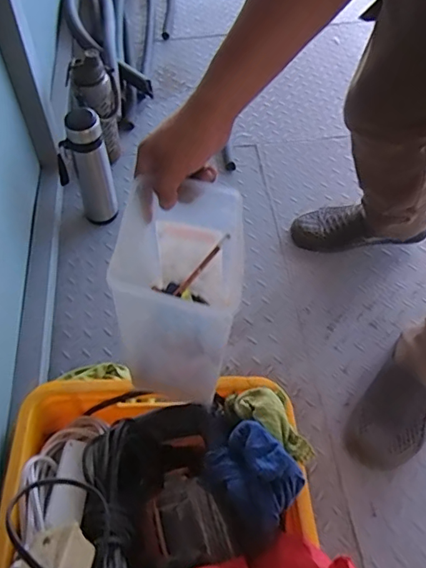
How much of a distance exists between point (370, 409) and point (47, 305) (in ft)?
1.993

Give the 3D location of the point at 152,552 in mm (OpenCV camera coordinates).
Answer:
(-74, 312, 606)

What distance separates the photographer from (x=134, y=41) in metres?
1.371

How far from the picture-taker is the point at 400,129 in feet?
2.082

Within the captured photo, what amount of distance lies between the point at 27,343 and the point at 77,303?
144mm

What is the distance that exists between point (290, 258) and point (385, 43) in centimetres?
50.8

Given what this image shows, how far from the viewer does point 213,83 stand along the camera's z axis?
45.0 cm

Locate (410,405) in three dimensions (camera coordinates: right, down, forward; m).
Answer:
(0.313, 0.189, 0.843)

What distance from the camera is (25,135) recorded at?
0.910m

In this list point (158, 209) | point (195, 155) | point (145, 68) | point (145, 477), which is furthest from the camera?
point (145, 68)

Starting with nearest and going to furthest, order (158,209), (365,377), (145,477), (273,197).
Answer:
(158,209) → (145,477) → (365,377) → (273,197)

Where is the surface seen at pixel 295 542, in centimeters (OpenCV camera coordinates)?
(8.4, 26.9, 56.1)

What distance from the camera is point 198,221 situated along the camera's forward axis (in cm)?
54.1

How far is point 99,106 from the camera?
3.265 ft

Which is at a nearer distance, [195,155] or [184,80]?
[195,155]

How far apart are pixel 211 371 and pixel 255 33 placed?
0.329 metres

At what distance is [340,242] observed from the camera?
1.042 m

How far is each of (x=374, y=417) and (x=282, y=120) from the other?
750 millimetres

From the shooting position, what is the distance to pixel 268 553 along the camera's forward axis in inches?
22.29

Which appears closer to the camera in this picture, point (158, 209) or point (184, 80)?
point (158, 209)

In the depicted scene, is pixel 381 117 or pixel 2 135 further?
pixel 2 135

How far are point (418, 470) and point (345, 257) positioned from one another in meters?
0.413

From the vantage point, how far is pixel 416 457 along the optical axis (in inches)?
33.92
